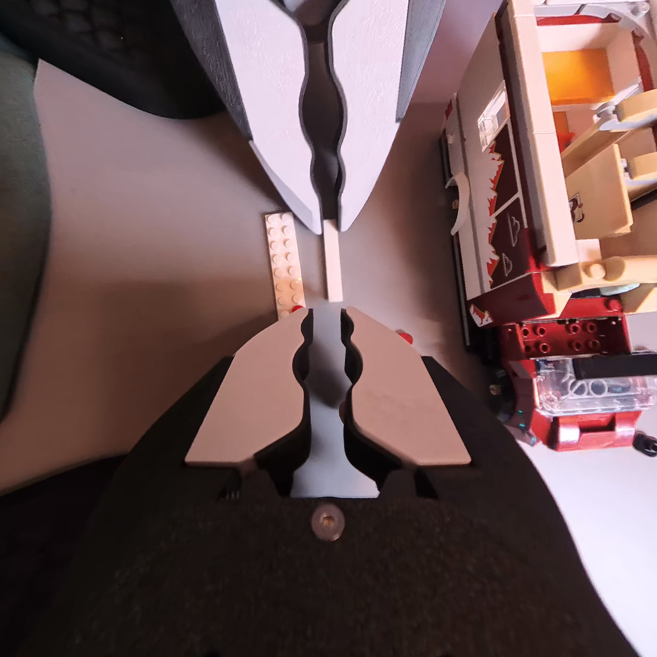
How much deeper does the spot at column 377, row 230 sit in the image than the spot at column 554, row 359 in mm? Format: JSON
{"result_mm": 49}
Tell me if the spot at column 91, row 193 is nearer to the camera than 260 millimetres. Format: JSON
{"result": true}
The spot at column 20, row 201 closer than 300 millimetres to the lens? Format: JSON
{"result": true}
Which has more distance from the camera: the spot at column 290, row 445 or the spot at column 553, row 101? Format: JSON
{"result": "spot at column 553, row 101"}
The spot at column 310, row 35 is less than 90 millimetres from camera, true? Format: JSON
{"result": false}
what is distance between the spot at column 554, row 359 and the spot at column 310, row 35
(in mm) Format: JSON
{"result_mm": 183}
